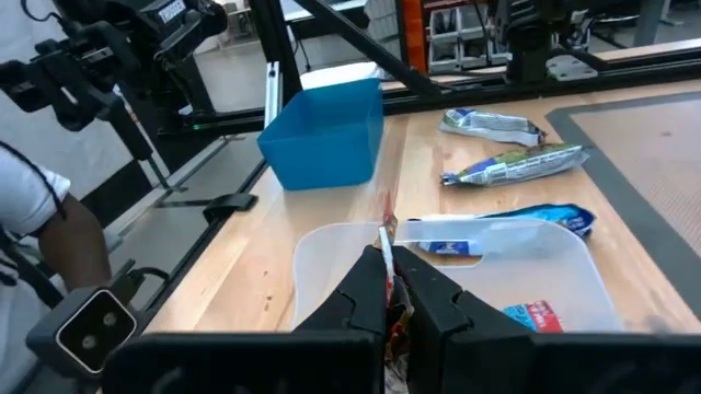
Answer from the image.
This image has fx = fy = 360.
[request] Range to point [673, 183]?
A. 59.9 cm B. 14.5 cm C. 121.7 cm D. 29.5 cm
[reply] D
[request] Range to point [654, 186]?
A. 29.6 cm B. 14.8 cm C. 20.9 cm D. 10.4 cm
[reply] A
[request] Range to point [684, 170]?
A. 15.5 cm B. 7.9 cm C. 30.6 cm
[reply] C
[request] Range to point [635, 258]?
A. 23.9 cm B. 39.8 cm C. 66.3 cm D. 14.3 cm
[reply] A
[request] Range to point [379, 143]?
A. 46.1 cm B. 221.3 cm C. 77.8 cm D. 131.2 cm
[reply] A
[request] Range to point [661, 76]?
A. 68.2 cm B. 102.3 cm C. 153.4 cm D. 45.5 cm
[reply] D
